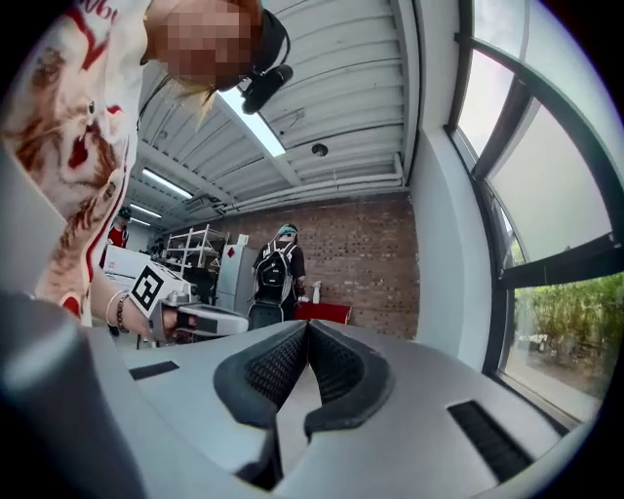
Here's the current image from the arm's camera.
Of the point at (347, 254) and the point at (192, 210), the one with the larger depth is the point at (192, 210).
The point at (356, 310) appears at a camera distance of 6.5 feet.
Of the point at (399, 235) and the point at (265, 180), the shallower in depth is the point at (399, 235).
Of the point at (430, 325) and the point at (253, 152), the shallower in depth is the point at (430, 325).
